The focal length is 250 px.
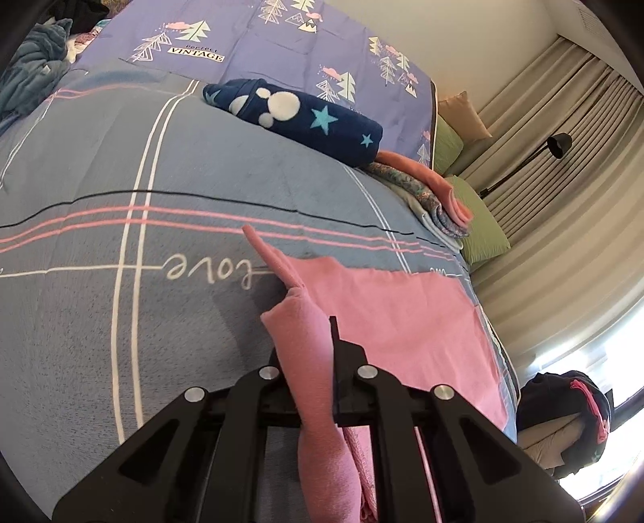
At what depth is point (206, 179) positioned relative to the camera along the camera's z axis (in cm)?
20.1

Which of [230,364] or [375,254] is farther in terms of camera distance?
[375,254]

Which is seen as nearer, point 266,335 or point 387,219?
point 266,335

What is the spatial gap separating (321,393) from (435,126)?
141.0 cm

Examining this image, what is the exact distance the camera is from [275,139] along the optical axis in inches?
12.87

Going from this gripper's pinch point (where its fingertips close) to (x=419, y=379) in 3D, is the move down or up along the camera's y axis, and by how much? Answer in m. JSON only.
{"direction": "down", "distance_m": 0.078}

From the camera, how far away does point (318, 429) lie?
0.06m

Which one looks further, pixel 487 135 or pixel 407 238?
pixel 487 135

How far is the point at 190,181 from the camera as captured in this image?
0.623 ft

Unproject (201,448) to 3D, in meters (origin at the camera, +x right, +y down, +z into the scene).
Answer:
(-0.033, 0.052, 0.049)

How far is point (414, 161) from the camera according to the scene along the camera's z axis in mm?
483

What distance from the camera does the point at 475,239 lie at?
1026 mm

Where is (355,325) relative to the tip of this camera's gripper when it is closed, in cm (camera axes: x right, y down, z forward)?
(3.0, 1.8, 6.9)

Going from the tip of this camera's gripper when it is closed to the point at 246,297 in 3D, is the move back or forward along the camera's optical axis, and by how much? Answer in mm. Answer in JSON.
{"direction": "forward", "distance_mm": 32}

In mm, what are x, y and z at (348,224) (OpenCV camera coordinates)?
(35, -44, 289)

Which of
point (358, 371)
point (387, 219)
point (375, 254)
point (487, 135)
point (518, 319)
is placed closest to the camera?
point (358, 371)

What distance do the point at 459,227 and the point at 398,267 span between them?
13.08 inches

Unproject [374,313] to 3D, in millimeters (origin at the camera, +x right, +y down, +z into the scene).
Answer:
(51, 48, 222)

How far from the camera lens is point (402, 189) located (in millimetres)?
494

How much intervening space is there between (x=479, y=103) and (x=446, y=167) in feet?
2.00

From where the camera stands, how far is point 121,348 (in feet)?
0.32

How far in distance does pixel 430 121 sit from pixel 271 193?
1230 millimetres

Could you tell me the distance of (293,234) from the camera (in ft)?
0.73

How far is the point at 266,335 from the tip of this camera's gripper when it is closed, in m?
0.04

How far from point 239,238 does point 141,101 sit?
29.4 cm

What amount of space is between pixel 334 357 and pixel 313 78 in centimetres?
85.1

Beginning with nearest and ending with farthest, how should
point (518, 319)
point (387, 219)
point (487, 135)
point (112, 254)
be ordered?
point (112, 254) < point (387, 219) < point (518, 319) < point (487, 135)
